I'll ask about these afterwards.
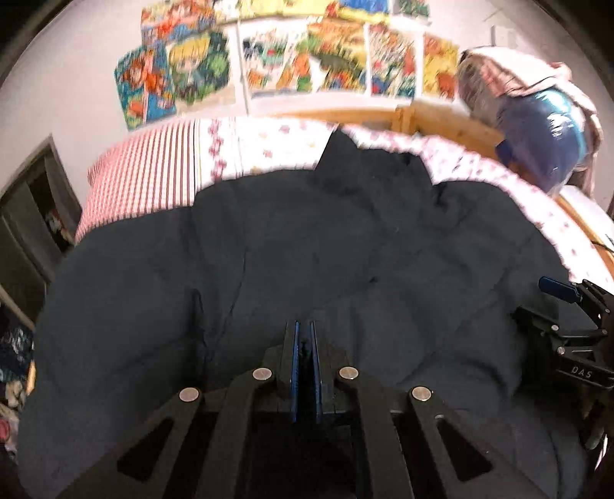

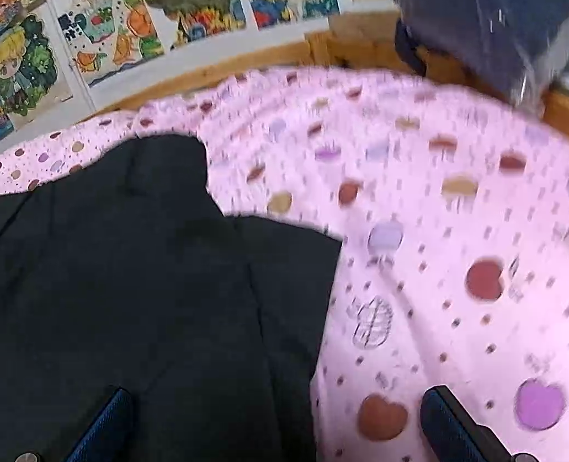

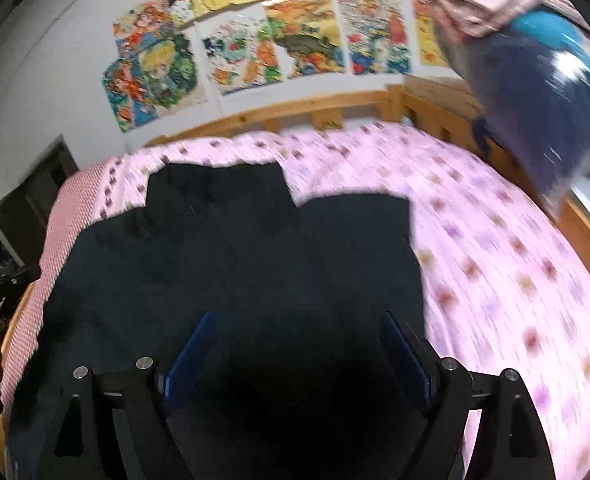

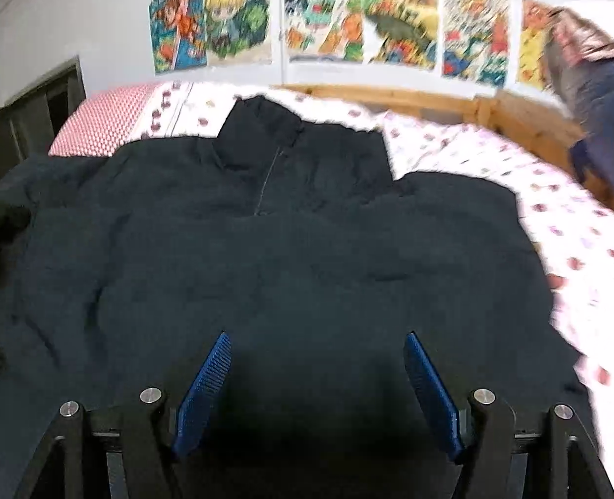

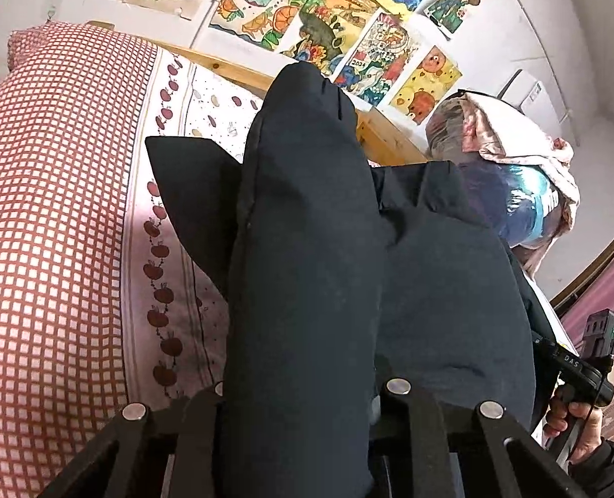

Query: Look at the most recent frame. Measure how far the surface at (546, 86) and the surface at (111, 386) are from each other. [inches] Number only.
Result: 94.5
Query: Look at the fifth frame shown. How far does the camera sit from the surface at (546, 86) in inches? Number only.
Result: 54.0
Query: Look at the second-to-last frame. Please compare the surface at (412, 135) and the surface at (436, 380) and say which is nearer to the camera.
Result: surface at (436, 380)
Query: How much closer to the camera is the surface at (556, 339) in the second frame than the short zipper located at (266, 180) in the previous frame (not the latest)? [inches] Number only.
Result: 10.8
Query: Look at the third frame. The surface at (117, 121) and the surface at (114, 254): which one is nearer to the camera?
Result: surface at (114, 254)
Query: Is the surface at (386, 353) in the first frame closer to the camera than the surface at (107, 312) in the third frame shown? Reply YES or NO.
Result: YES.
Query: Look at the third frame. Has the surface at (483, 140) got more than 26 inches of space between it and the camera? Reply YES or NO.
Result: NO.
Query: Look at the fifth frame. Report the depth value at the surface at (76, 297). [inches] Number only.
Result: 7.4
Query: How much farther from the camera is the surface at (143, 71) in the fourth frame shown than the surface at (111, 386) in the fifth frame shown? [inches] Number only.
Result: 33.0
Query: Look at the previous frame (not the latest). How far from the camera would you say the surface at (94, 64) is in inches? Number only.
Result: 38.8
